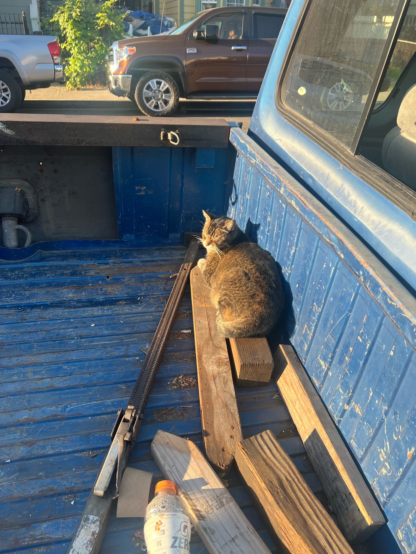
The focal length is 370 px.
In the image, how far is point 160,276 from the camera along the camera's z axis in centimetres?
316

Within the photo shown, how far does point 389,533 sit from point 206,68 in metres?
9.42

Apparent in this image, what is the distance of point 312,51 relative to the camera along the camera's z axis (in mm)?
2244

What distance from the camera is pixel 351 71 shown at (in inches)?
73.7

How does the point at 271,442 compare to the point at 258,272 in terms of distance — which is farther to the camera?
the point at 258,272

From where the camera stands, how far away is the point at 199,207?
342 cm

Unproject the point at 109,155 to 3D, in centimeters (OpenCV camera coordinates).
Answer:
(-85, -105, 321)

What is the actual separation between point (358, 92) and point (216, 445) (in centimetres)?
187

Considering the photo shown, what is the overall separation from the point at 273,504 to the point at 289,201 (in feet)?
4.87

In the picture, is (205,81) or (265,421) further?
(205,81)

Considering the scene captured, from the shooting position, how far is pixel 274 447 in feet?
5.75

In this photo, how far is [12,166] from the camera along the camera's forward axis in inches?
121

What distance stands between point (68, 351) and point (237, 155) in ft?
6.47

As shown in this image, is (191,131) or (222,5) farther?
(222,5)

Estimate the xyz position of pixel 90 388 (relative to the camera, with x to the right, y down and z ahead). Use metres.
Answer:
(-0.69, 0.66, 2.19)

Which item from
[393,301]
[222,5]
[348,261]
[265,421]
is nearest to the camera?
[393,301]

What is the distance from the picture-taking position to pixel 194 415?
209 cm

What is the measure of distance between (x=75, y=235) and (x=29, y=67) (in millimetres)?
6955

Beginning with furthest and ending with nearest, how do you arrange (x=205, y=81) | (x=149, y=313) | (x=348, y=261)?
(x=205, y=81) > (x=149, y=313) > (x=348, y=261)

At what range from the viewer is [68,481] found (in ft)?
5.76

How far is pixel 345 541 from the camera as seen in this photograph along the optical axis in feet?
4.71

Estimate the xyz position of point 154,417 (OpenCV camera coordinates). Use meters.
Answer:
(-0.29, 0.78, 2.06)

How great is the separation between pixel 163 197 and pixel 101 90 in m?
11.2
